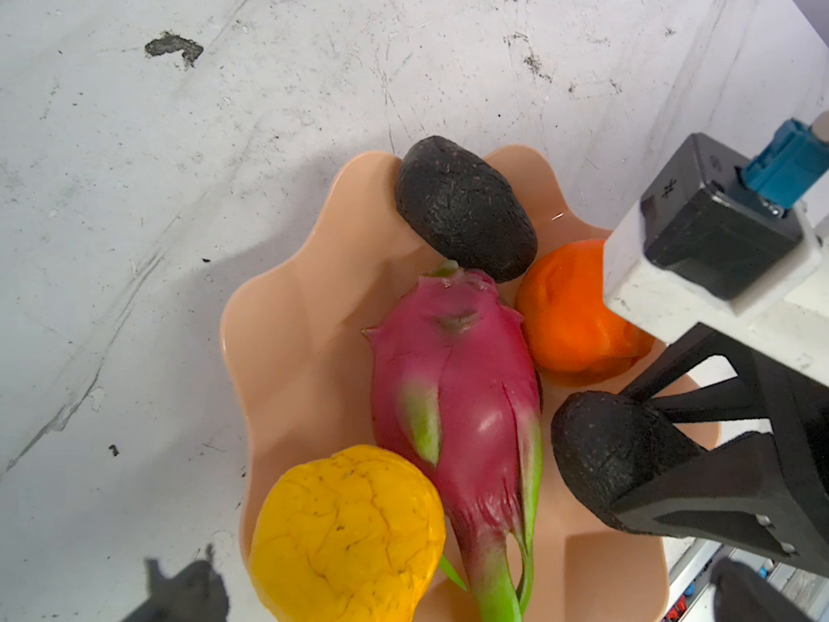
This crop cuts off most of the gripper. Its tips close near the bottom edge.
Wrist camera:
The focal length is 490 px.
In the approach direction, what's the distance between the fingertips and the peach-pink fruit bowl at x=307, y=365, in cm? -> About 15.3 centimetres
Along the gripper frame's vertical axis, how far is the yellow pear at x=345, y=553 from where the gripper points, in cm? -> Down by 4.8 centimetres
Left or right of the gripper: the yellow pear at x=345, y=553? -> Left
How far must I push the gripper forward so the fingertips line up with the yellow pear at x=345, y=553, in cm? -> About 4.8 centimetres
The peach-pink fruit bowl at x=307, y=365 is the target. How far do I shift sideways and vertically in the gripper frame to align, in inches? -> Left by 3.3 inches, then down by 1.9 inches
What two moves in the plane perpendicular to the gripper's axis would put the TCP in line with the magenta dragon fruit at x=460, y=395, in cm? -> Left by 0.4 centimetres, then down by 3.6 centimetres
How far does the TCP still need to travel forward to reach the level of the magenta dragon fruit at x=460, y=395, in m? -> About 0.111 metres
